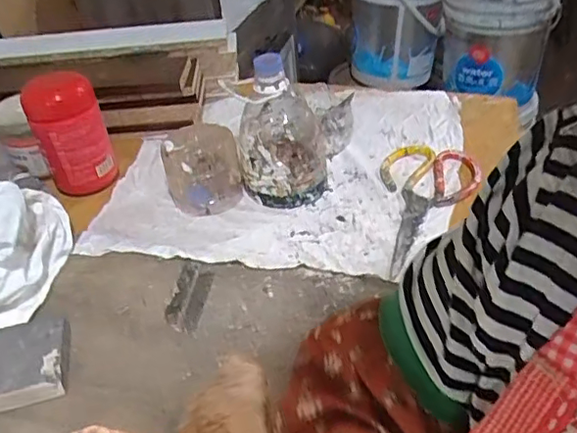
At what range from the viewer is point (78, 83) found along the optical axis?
64.7 cm

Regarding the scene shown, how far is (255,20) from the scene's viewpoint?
71.07 inches

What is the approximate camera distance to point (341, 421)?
314 mm

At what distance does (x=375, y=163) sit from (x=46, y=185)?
0.429 m

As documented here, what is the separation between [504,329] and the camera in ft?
0.834

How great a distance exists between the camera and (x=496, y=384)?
264 mm

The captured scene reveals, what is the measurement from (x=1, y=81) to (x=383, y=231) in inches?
22.89

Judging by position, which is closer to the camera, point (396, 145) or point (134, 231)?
point (134, 231)

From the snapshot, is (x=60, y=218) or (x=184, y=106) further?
(x=184, y=106)

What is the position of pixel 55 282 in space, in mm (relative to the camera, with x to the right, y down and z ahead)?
(-239, 68, 587)

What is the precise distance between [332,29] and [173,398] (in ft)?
8.408

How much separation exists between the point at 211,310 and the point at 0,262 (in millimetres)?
199

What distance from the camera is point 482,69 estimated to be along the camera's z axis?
1.636 m

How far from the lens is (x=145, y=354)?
528mm

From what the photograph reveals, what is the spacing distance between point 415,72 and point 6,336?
1.621m

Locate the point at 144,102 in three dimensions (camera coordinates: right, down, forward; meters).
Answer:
(-0.198, -0.157, 0.789)

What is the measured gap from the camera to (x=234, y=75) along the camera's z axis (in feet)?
3.290

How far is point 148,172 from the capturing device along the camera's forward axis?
0.759 meters

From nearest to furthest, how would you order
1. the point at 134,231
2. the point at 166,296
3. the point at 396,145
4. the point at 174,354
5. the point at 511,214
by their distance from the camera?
1. the point at 511,214
2. the point at 174,354
3. the point at 166,296
4. the point at 134,231
5. the point at 396,145

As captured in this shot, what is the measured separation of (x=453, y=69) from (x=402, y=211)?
112.7 cm

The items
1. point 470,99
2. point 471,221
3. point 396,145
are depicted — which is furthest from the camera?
point 470,99

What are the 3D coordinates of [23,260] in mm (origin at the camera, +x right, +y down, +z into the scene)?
(-265, 44, 573)

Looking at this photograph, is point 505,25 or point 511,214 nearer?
point 511,214
